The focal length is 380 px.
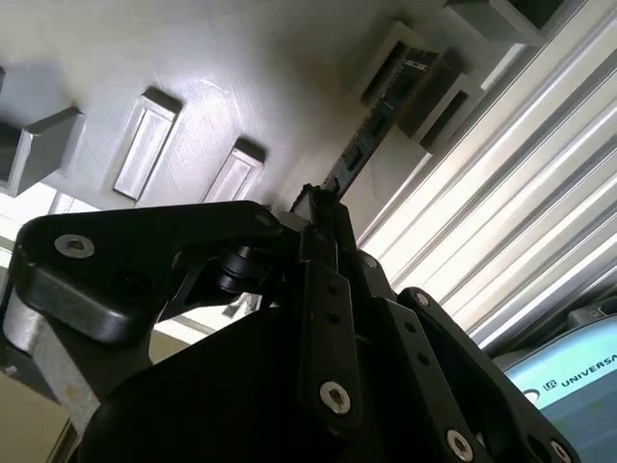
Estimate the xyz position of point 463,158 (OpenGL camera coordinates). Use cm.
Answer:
(8.8, 4.1, -21.4)

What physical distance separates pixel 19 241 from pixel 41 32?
0.147 metres

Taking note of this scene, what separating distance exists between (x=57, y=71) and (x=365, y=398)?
19.1 centimetres

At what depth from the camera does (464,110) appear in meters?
0.172

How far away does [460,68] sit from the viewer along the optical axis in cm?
18.3

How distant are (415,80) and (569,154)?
0.136 meters

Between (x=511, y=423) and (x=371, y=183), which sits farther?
(x=371, y=183)

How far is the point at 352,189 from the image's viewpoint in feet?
0.693

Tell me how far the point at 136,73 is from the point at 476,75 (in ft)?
0.534

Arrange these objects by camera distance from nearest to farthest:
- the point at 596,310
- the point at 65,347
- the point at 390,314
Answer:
1. the point at 65,347
2. the point at 390,314
3. the point at 596,310

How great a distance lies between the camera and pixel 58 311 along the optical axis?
0.066 m

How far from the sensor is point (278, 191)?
0.209m

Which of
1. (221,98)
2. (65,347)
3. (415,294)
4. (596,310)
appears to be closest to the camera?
(65,347)

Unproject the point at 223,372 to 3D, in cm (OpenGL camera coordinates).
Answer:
(-1.5, -2.6, -6.9)

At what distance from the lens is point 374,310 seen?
0.318ft

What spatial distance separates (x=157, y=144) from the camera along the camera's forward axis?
18.7cm

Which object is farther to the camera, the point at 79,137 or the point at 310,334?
the point at 79,137

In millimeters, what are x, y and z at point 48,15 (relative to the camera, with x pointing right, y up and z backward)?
(-111, 92, -162)

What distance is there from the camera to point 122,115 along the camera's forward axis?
183 mm

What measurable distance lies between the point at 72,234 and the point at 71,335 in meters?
0.019

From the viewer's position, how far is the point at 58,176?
7.71 inches

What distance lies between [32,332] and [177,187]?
0.143m

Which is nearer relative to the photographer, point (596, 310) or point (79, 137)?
point (79, 137)
